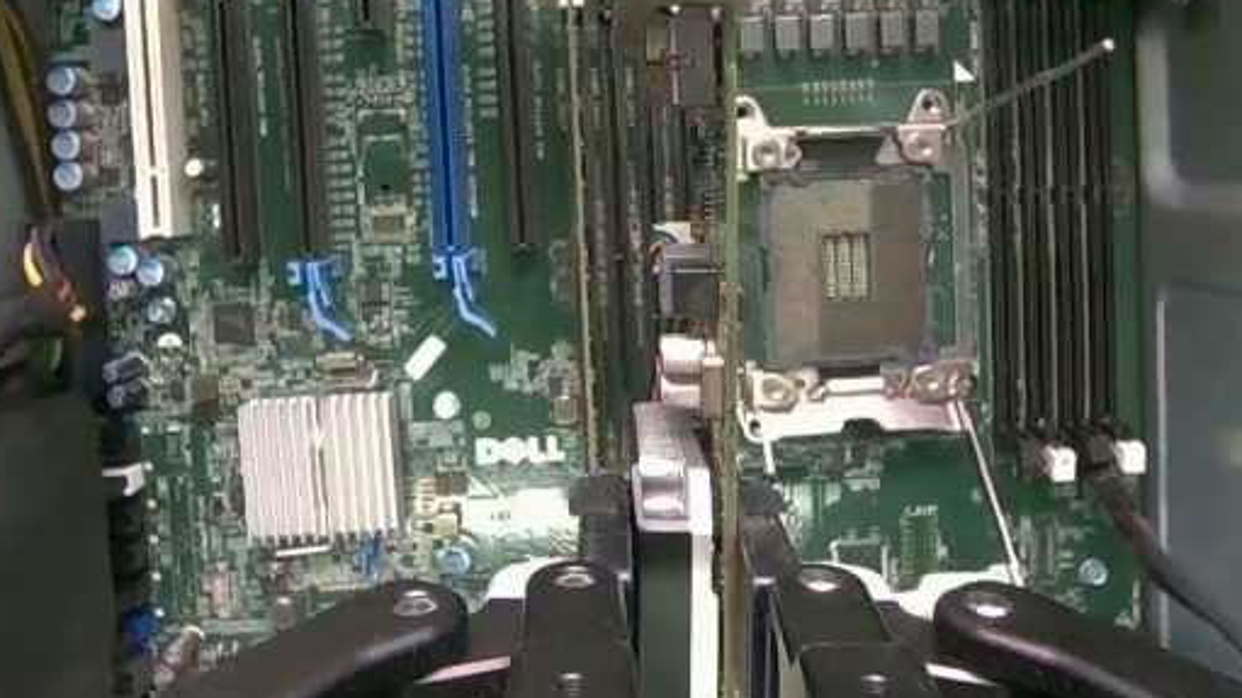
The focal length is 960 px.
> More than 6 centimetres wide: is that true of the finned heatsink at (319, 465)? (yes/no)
No.
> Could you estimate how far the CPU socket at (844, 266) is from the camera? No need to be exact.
About 29 centimetres.
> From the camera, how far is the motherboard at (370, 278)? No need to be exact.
About 28 centimetres.
